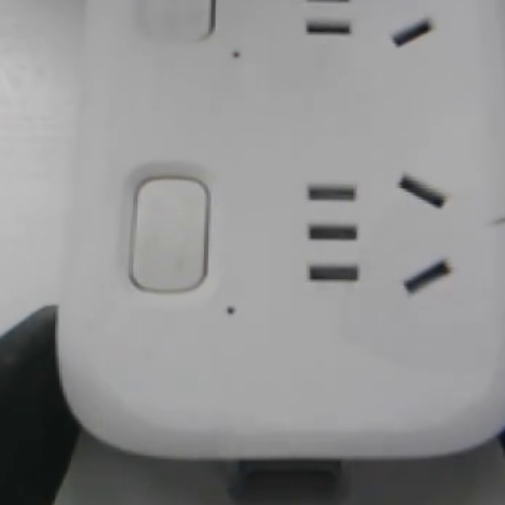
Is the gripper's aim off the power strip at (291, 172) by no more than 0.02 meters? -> No.
